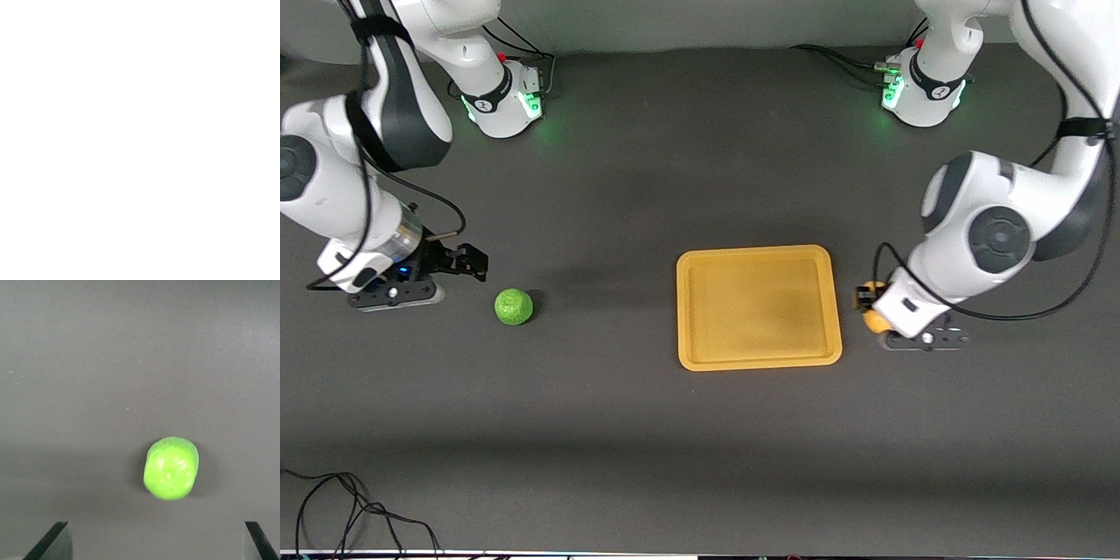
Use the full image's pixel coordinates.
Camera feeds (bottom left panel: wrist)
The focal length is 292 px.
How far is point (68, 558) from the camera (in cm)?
14.9
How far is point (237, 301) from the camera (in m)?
0.37
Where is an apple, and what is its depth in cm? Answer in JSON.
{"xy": [170, 468], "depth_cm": 33.3}
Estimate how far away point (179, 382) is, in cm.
38.7
